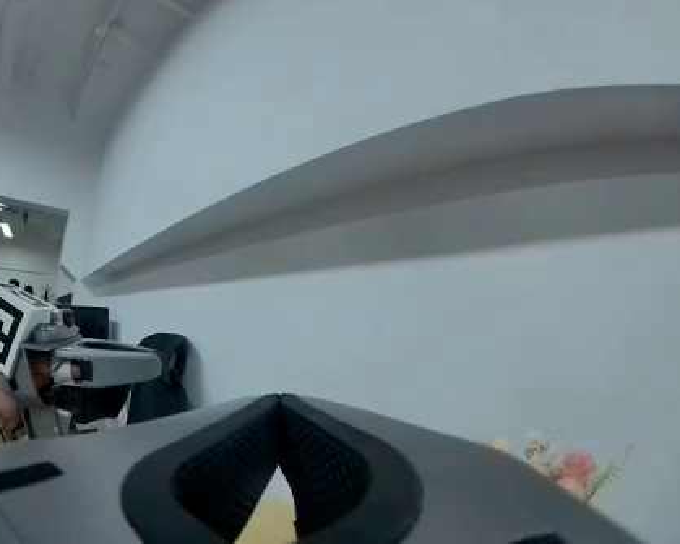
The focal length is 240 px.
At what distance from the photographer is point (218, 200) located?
0.504 m

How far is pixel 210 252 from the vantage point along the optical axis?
78.0 centimetres

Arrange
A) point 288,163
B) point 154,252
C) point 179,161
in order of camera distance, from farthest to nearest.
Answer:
point 154,252
point 179,161
point 288,163

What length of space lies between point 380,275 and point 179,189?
632mm

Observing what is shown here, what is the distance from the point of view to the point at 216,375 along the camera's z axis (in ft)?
2.247

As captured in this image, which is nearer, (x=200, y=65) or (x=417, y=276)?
(x=417, y=276)

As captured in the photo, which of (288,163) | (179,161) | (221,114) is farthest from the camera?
(179,161)

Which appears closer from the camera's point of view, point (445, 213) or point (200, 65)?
point (445, 213)

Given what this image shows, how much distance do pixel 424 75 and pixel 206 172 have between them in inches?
20.86

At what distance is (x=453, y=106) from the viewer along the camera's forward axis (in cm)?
29.0

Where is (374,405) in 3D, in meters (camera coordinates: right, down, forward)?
(0.075, 0.262, 0.458)

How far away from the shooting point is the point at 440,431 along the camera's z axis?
15.57 inches

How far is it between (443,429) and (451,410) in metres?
0.040

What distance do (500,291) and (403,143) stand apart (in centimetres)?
28.3

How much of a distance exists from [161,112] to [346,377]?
140.4cm

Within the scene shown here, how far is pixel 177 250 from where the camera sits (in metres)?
0.897

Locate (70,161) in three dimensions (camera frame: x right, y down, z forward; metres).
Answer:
(-2.945, -1.332, 1.613)

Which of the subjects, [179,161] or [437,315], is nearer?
[437,315]

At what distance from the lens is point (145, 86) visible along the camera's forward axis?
1.270 metres

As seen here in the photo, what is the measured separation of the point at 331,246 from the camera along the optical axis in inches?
21.68

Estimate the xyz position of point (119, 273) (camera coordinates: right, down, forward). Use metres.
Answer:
(-1.597, 0.000, 1.347)

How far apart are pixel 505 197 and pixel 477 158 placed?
0.271 feet

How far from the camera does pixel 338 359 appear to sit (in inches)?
19.98
